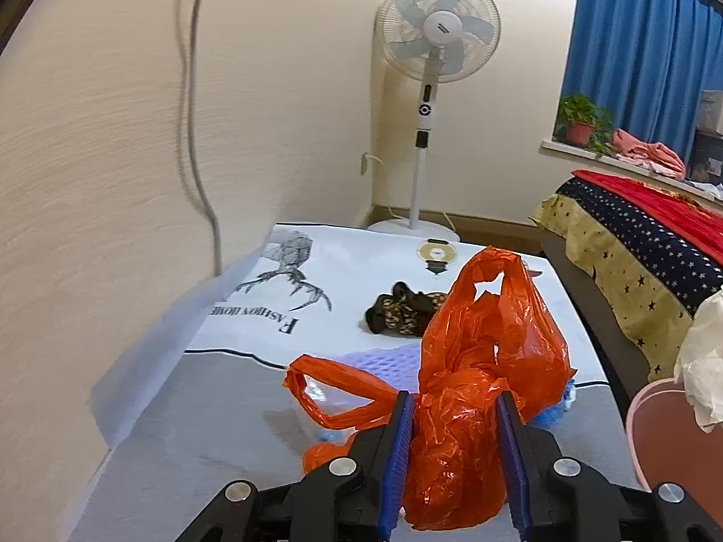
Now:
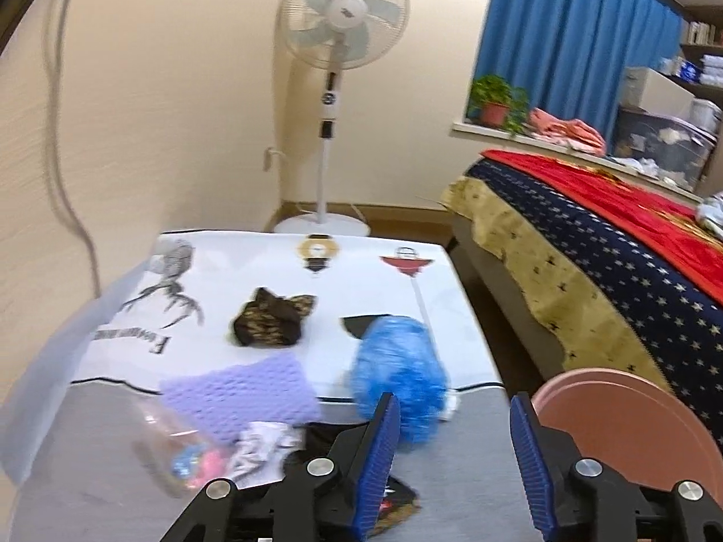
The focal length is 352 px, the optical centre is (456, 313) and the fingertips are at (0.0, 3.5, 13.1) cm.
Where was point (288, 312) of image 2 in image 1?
[426, 305]
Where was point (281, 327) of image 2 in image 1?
[416, 319]
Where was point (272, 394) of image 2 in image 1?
[414, 377]
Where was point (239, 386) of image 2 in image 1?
[381, 367]
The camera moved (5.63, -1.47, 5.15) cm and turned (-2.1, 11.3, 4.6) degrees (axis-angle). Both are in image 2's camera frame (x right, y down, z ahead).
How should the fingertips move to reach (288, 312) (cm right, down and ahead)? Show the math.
In image 1: (426, 305)
Lens distortion: too large to triangulate
Depth ≈ 31.7 cm
Right of the camera ≈ -16.4 cm
Down from the camera ≈ -0.1 cm
From the fingertips = (right, down, depth) - fingertips = (-16.4, -0.1, 31.7) - (0.0, 3.5, 13.1) = (-16.4, -3.6, 18.6) cm
Is that point where the fingertips would close? no
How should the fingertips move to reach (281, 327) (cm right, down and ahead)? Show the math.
In image 1: (416, 319)
Lens distortion: too large to triangulate
Depth ≈ 31.7 cm
Right of the camera ≈ -17.2 cm
Down from the camera ≈ 1.4 cm
From the fingertips = (right, down, depth) - fingertips = (-17.2, 1.4, 31.7) - (0.0, 3.5, 13.1) = (-17.2, -2.1, 18.6) cm
Is that point where the fingertips would close? no
